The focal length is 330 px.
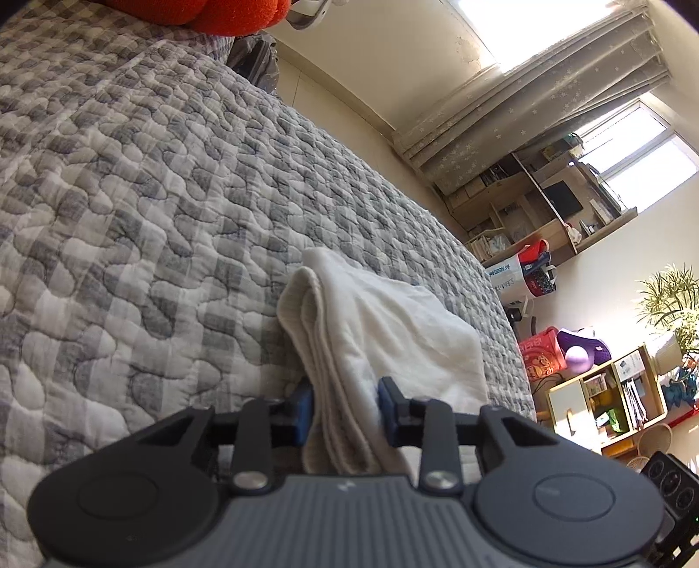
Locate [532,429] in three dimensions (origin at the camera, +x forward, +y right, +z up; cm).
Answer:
(7.5, 5.2, -3.4)

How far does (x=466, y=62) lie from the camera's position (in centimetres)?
167.9

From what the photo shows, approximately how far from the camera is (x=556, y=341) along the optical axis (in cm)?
147.6

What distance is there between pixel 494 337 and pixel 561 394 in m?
1.351

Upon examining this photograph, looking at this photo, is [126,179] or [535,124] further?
[535,124]

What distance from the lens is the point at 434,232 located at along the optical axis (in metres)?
0.444

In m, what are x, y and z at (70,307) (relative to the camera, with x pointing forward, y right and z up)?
(0.094, -0.108, 0.000)

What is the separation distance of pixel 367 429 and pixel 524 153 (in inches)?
110.88

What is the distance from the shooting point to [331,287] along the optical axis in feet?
0.533

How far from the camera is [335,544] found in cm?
4.3

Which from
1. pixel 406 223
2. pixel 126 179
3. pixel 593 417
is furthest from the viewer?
pixel 593 417

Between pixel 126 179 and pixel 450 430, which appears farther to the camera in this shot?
pixel 126 179

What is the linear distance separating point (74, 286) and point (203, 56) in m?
0.279

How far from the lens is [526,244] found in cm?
183.0

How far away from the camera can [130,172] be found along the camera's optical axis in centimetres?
14.0

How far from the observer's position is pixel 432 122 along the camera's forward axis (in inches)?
73.82

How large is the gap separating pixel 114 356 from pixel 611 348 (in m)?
1.927

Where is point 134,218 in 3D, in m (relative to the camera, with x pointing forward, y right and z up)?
(0.135, -0.105, 0.045)

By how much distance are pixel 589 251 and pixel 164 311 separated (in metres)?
2.316

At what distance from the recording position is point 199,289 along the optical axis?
0.151m

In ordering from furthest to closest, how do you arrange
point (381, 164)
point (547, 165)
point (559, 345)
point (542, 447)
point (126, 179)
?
point (547, 165) → point (381, 164) → point (559, 345) → point (126, 179) → point (542, 447)

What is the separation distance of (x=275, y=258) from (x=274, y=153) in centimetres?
12.2

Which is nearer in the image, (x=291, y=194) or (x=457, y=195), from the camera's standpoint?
(x=291, y=194)
